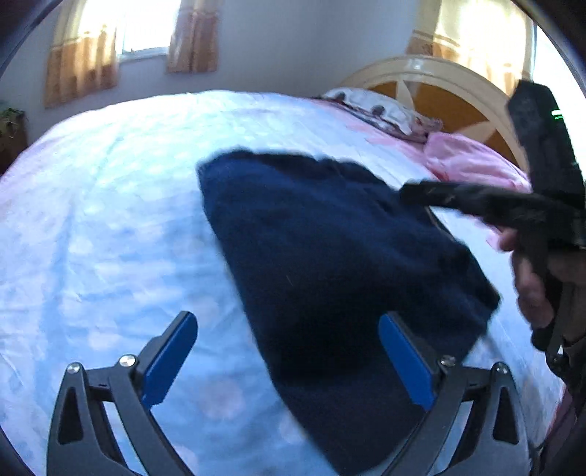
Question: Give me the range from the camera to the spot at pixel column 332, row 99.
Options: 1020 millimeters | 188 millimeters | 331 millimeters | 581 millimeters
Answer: 1020 millimeters

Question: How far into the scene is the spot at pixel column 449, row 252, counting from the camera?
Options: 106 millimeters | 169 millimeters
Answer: 169 millimeters

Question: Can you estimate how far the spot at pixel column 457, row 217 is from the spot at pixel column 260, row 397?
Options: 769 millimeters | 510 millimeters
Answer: 510 millimeters

